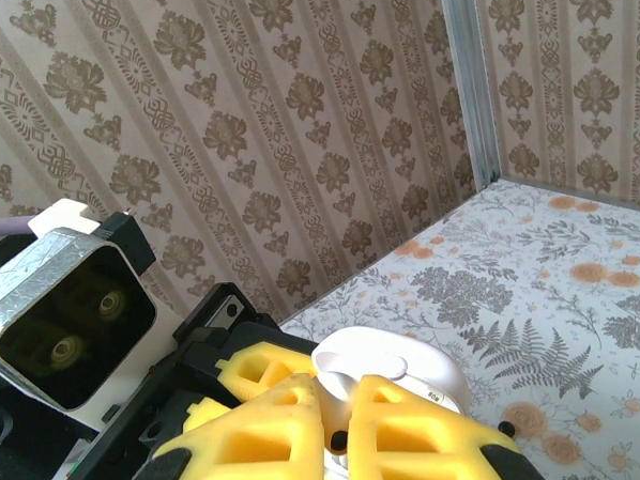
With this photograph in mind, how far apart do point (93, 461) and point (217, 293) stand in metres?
0.078

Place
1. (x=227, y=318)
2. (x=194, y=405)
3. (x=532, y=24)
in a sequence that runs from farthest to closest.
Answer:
(x=532, y=24) → (x=227, y=318) → (x=194, y=405)

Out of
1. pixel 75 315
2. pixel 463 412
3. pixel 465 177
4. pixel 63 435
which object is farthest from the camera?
pixel 465 177

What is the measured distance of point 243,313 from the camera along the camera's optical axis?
195 mm

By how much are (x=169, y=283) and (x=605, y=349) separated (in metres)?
0.583

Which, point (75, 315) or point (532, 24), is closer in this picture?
point (75, 315)

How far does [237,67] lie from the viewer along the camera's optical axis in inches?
23.56

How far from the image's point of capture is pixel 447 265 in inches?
25.67

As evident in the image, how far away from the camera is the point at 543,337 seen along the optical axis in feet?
1.583

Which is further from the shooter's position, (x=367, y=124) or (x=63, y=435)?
(x=367, y=124)

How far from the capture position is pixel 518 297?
54.6 centimetres

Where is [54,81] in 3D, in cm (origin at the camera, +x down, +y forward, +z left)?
(-19.2, 50.8, 32.2)

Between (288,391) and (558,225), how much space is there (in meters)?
0.673

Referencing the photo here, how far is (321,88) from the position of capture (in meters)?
0.665

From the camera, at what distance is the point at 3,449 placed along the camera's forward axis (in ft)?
0.713

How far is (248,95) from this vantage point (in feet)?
2.027

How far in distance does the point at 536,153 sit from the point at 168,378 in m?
0.789

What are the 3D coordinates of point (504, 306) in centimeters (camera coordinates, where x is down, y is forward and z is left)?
(8.7, 54.2, -24.3)

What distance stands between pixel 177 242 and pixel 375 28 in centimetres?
46.4

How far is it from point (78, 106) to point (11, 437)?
43.6cm

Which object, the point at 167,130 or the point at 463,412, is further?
the point at 167,130

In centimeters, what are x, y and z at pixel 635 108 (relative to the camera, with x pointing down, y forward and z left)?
(-18.7, 57.7, -44.8)

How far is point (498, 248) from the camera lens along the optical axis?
643mm
